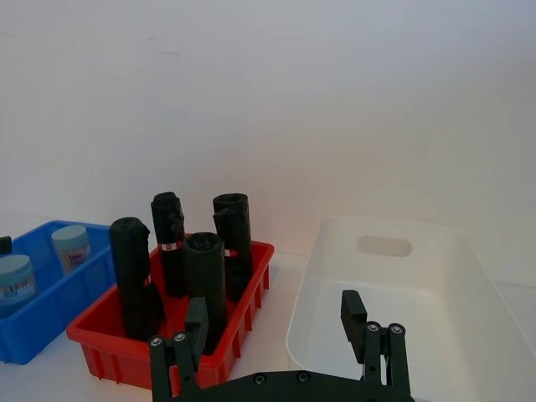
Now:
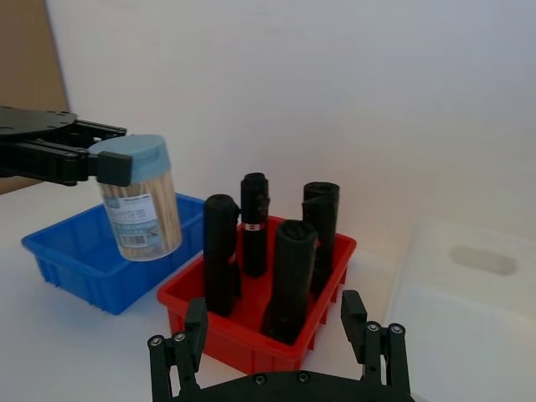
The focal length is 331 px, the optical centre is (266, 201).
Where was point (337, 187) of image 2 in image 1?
[245, 196]
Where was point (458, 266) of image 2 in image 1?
[365, 255]
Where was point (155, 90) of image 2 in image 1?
[55, 119]
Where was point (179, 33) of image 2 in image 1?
[74, 59]
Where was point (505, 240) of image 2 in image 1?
[398, 226]
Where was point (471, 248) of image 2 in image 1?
[373, 237]
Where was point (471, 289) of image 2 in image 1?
[379, 274]
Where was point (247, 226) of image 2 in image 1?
[164, 246]
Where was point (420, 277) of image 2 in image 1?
[335, 271]
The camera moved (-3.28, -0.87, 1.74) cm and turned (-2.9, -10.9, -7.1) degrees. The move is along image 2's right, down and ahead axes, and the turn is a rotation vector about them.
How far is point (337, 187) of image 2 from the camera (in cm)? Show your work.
Same point in image 1: (245, 196)
Lens distortion: small
Corrected for the turn = (245, 196) rotated by (2.9, 10.9, 7.1) degrees = (310, 180)
Shift in x = 310 - 337 = -27 px
Pixels from centre = 310 - 266 = 44 px
Depth = (focal length * move right - pixels from centre * move ahead) / shift = (331 * (-3.28) - 44 * 1.74) / (-27) = (-1085.68 - 76.56) / (-27) = -1162.24 / (-27) = 43.0 cm
